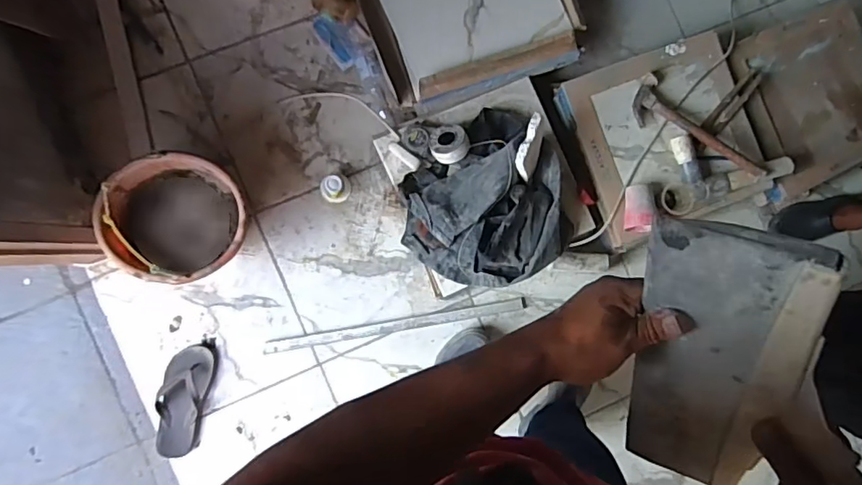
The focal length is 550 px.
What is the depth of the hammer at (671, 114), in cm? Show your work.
Edges: (643, 76), (764, 175)
Actual size across the view ≈ 35.5 cm
Size in the image = sqrt((764 - 643)^2 + (175 - 76)^2) = 156 px
Depth = focal length * actual size / size in the image = 550 * 35.5 / 156 = 125.2 cm
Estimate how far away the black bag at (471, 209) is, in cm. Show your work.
Edges: (482, 109), (481, 287)
Actual size across the view ≈ 38.7 cm
Size in the image = sqrt((482 - 481)^2 + (287 - 109)^2) = 178 px
Depth = focal length * actual size / size in the image = 550 * 38.7 / 178 = 119.6 cm
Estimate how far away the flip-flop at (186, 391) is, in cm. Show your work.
Edges: (205, 339), (175, 458)
Actual size across the view ≈ 28.3 cm
Size in the image = sqrt((205 - 175)^2 + (458 - 339)^2) = 123 px
Depth = focal length * actual size / size in the image = 550 * 28.3 / 123 = 126.5 cm
